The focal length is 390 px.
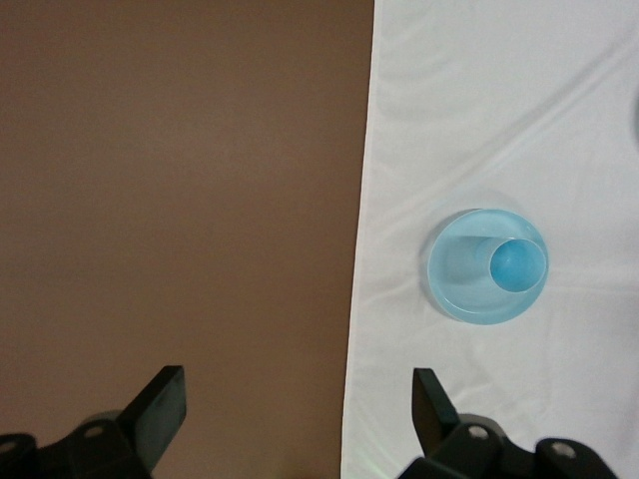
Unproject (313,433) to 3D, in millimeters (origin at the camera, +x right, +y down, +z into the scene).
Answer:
(-17, 332, 674)

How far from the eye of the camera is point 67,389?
26.82 inches

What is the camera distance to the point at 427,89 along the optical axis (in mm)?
573

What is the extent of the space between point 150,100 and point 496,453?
64.6 cm

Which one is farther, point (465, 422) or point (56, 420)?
point (56, 420)

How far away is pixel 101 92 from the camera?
0.594 metres

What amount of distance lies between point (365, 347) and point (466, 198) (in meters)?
0.291

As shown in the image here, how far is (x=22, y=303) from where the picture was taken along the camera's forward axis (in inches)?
25.88

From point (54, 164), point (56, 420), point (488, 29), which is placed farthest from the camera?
point (56, 420)

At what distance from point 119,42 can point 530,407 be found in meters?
0.883

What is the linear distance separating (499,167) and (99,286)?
676 millimetres

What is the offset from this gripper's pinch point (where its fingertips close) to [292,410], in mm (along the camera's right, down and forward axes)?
(-43, 227, 504)

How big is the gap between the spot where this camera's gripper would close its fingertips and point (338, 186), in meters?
0.465

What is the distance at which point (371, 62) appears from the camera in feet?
1.869

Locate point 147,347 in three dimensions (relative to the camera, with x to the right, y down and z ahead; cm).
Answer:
(-30.1, 17.9, 66.1)

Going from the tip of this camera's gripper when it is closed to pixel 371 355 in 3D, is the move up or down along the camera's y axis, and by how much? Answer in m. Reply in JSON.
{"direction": "down", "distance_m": 0.125}

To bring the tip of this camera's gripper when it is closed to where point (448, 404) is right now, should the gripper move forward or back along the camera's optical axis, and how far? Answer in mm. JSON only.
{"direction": "back", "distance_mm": 44}

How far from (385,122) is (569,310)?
0.422 m

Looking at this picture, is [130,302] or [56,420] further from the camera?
[56,420]

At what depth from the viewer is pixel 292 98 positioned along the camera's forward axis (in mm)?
583

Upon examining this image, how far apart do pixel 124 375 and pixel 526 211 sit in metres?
0.725

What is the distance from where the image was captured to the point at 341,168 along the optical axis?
59.7 cm

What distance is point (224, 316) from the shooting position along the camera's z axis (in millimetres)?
645

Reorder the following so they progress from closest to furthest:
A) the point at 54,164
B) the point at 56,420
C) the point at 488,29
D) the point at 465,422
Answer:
the point at 465,422, the point at 488,29, the point at 54,164, the point at 56,420

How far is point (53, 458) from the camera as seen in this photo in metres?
0.101

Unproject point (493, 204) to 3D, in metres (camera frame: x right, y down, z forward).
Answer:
(0.265, -0.062, 0.597)
